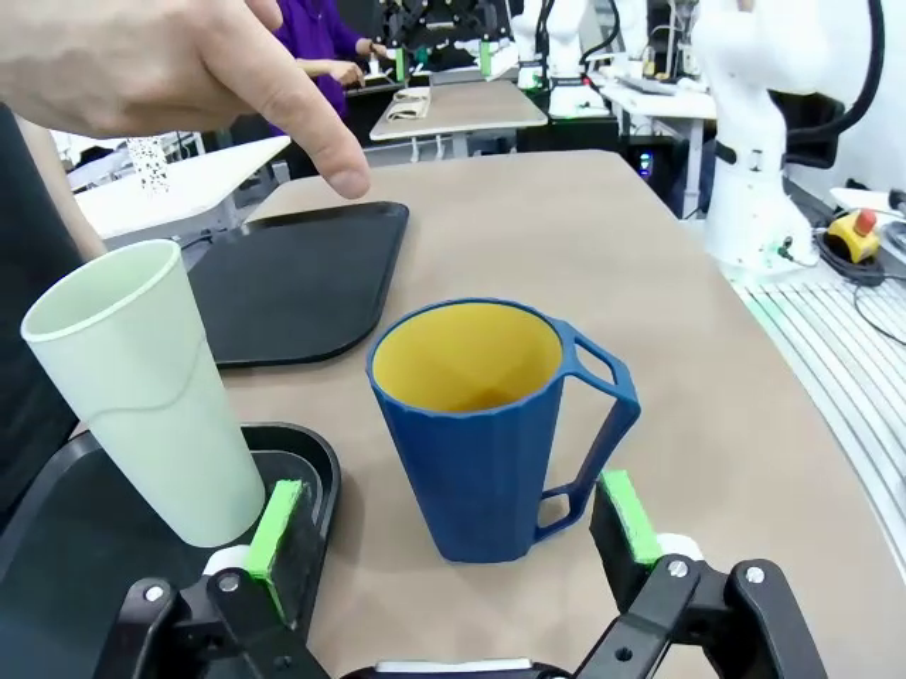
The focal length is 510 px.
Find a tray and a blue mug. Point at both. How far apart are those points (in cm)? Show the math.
Tray: at (82, 536), depth ≈ 26.7 cm
Blue mug: at (467, 375), depth ≈ 24.8 cm
Offset in the image plane ≈ 28.2 cm
Depth offset = 26.7 - 24.8 = 1.9 cm
Distance = √(offset in the image plane² + depth offset²) = √(28.2² + 1.9²) = 28.3 cm
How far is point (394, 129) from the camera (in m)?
1.637
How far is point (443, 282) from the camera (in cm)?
49.1
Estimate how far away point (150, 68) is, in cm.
14.3
